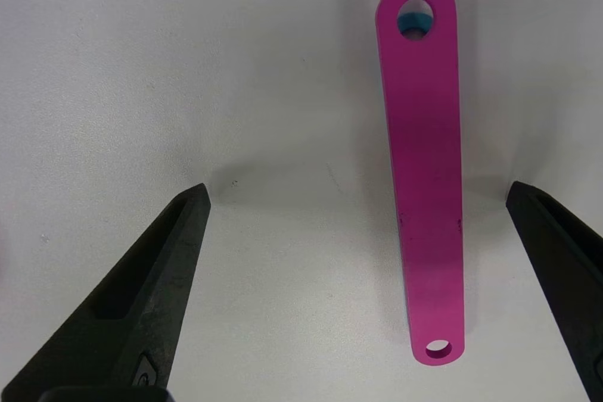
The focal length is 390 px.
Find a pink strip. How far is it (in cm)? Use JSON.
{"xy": [419, 61], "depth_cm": 9.9}
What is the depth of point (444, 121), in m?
0.106
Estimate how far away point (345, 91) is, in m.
0.112
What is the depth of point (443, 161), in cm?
11.1
